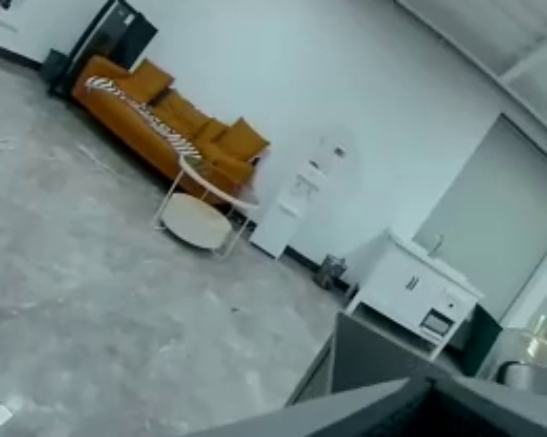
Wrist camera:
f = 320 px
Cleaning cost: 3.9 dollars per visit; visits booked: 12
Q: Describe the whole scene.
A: This is a tilted view of a room with a grey floor and white walls. An orange sofa with cushions and a striped throw stands against the wall, with a round two-level table in front of it. A white cabinet with a tap stands further to the right, and dark grey parts are close to the camera at the bottom.
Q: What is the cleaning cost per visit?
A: The cleaning cost is 3.9 dollars per visit.
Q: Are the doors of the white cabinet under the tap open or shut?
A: Shut
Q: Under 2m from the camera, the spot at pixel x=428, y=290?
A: Nope
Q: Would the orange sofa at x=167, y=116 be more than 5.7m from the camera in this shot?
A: Nope
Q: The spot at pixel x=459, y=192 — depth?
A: 2.90m
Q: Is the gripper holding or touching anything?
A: No, the gripper doesn't appear to be holding or touching anything.
